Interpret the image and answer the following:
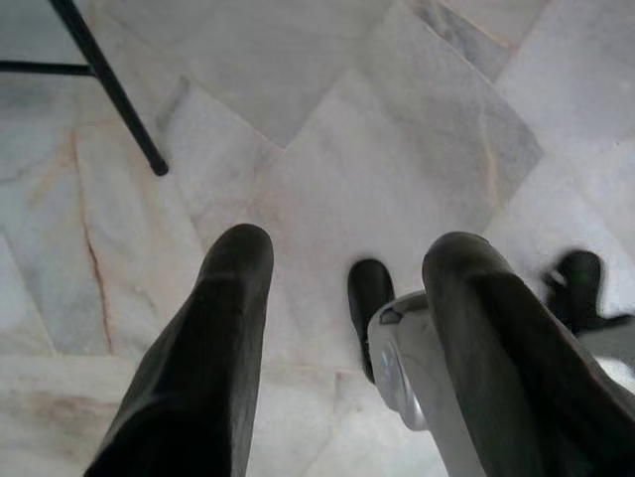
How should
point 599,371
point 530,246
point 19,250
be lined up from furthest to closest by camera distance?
point 19,250
point 530,246
point 599,371

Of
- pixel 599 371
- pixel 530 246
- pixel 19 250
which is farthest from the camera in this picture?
pixel 19 250

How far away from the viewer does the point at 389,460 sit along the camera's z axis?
0.664m

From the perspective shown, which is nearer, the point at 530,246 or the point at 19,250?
the point at 530,246

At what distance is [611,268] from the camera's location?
2.046ft

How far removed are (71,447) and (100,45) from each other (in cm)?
68.5

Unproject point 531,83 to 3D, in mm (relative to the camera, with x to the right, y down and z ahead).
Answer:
(325, -240, 621)

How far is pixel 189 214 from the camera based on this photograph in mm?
667

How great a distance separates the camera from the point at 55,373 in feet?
2.289

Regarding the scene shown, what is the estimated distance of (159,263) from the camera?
2.211 ft

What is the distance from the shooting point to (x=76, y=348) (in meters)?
0.692

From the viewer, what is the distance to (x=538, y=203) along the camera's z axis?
0.628 m

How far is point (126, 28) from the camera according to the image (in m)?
0.659

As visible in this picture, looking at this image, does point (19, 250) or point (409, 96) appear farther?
point (19, 250)

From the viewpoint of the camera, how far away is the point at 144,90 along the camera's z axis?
662 millimetres

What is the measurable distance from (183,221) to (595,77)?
2.240 ft

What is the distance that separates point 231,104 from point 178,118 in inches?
3.59

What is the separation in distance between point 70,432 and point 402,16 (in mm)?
885

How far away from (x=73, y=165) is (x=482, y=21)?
2.285 ft

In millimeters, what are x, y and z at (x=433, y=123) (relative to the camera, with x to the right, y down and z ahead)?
(177, -182, 635)

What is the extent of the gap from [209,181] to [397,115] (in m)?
0.318

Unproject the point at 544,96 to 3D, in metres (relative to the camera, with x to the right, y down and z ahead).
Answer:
(0.345, -0.220, 0.621)
